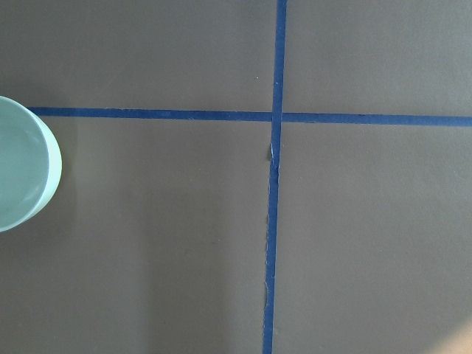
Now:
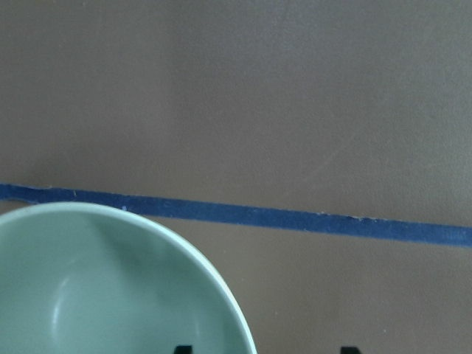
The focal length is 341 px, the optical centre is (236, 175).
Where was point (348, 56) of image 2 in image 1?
[114, 36]
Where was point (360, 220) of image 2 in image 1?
[123, 110]
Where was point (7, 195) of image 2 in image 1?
out of view
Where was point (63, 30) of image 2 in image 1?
out of view
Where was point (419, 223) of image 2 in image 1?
[149, 110]
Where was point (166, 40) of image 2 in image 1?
[35, 35]
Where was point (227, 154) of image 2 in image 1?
[64, 84]
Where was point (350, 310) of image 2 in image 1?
[121, 151]
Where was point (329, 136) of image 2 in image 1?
[107, 73]
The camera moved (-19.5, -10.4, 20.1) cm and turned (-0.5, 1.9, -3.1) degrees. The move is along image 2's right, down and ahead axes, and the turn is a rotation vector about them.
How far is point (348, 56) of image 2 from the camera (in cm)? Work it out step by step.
Match in image 1: (114, 36)
Lens distortion: small
Without the rotation = (114, 36) rotated by (0.5, -1.9, 3.1) degrees = (109, 24)
Disparity in x = 109 - 348 = -239 px
Pixels from centre = 109 - 236 = -127 px
Depth = (focal length * move right - pixels from centre * move ahead) / disparity = (341 * (-19.5) - (-127) * 20.1) / (-239) = (-6649.5 - (-2552.7)) / (-239) = -4096.8 / (-239) = 17.1 cm
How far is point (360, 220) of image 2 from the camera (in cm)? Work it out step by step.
Match in image 1: (123, 110)
Lens distortion: small
Without the rotation = (123, 110) rotated by (0.5, -1.9, 3.1) degrees = (114, 100)
Disparity in x = 114 - 360 = -246 px
Pixels from centre = 114 - 236 = -122 px
Depth = (focal length * move right - pixels from centre * move ahead) / disparity = (341 * (-19.5) - (-122) * 20.1) / (-246) = (-6649.5 - (-2452.2)) / (-246) = -4197.3 / (-246) = 17.1 cm
